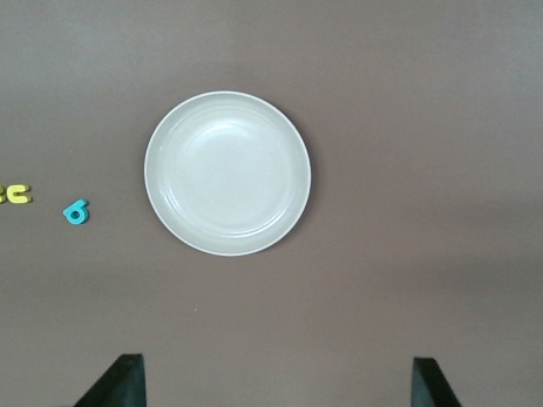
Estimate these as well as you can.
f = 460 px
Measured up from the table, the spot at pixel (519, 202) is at 0.0 cm.
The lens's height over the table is 55.7 cm.
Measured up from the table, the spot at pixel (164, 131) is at 1.9 cm.
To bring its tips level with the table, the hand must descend 41.0 cm.
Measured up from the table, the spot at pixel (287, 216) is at 1.6 cm.
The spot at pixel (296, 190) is 1.5 cm above the table.
